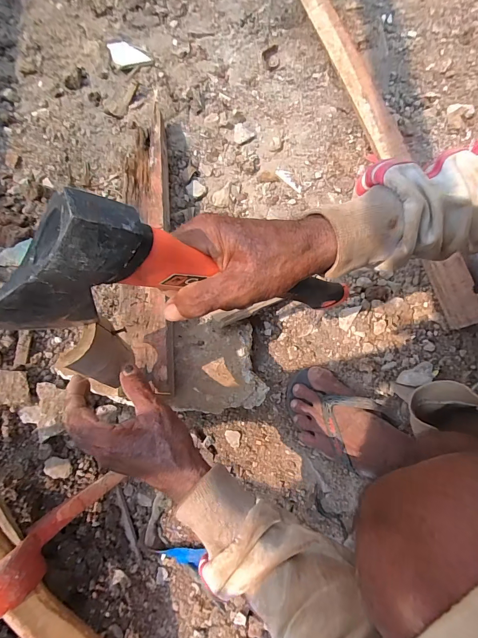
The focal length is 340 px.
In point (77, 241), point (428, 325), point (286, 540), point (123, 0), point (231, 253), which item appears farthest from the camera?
point (123, 0)

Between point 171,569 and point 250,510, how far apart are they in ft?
0.976

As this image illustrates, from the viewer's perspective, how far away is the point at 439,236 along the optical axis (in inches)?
10.57

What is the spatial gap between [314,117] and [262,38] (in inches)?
9.19

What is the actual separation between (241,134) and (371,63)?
10.88 inches

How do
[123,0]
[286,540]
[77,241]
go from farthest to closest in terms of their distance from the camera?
[123,0] > [286,540] > [77,241]

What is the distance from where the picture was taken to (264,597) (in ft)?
0.887

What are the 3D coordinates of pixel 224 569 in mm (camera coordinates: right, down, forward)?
(-12, 202, 274)

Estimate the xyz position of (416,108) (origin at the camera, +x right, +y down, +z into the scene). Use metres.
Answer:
(0.330, -0.391, 0.631)

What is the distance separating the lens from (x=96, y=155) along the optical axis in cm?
61.8

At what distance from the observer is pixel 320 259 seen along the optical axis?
24.8 centimetres

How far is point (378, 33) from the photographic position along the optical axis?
652 millimetres

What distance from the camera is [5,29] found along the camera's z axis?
2.249 ft

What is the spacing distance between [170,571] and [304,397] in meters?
0.321

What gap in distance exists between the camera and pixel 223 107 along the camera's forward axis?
641 mm

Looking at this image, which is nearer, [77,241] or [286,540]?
[77,241]

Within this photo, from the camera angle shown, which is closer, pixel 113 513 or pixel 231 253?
pixel 231 253

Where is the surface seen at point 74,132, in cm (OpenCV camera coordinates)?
(-30.7, -34.7, 63.3)

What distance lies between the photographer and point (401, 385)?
52.8 cm

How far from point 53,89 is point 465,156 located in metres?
0.732

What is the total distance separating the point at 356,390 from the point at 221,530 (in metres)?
0.325

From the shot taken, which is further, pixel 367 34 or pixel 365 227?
pixel 367 34

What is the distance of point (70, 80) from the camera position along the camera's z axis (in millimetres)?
644
